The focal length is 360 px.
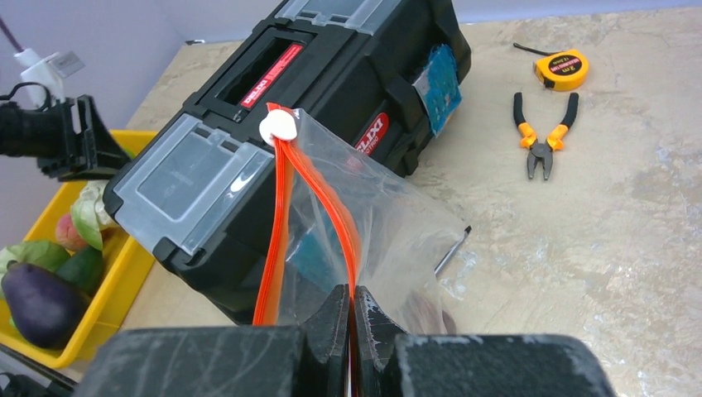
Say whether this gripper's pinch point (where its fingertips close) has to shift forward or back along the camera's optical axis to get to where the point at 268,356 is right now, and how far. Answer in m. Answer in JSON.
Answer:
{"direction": "back", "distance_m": 0.114}

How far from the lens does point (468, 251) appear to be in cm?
41.9

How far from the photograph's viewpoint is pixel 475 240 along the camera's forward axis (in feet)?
1.390

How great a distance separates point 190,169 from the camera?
32.1cm

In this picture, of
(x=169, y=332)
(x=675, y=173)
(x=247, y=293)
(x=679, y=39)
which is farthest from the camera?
(x=679, y=39)

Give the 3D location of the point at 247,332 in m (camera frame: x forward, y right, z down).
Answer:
(0.034, -0.010, 0.012)

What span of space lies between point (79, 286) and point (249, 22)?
0.614m

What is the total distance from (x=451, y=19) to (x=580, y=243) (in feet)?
0.917

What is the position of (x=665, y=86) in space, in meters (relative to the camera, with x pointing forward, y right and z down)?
(0.443, 0.384, -0.146)

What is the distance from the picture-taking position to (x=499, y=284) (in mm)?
391

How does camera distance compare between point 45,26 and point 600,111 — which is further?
point 45,26

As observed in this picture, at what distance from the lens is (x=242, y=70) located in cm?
37.6

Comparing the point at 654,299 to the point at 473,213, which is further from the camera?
the point at 473,213

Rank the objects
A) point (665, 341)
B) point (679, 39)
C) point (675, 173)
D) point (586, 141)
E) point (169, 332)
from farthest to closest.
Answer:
point (679, 39), point (586, 141), point (675, 173), point (665, 341), point (169, 332)

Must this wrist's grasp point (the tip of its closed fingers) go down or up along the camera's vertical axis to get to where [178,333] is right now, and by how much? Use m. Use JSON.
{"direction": "up", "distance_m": 0.024}

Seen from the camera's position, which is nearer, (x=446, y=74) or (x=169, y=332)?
(x=169, y=332)

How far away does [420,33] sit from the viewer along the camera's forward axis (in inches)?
14.54

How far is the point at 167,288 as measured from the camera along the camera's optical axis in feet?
1.736

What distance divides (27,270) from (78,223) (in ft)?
0.293

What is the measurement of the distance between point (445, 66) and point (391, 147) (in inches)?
4.34

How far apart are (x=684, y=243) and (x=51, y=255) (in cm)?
83.4

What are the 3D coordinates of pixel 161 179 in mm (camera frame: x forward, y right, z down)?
(325, -178, -21)

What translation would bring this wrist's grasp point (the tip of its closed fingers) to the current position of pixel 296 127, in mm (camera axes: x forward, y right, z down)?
(18, -25, -70)

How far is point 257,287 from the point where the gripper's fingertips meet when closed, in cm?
17.9

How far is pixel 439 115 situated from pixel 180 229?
0.296 meters

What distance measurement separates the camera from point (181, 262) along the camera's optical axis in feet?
0.892

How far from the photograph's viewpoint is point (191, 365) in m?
0.031
